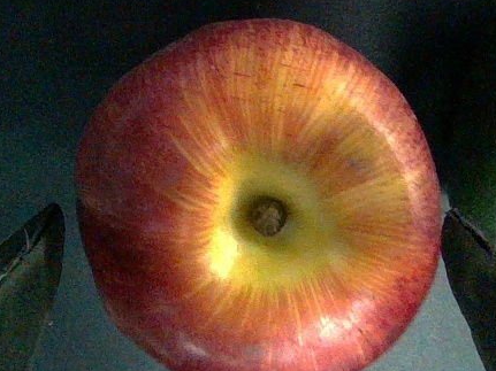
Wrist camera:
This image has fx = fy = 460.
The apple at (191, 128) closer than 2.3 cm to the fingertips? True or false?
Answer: False.
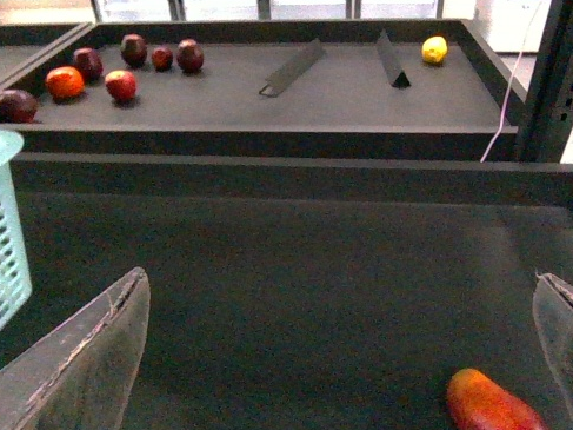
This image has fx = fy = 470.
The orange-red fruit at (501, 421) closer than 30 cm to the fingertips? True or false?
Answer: False.
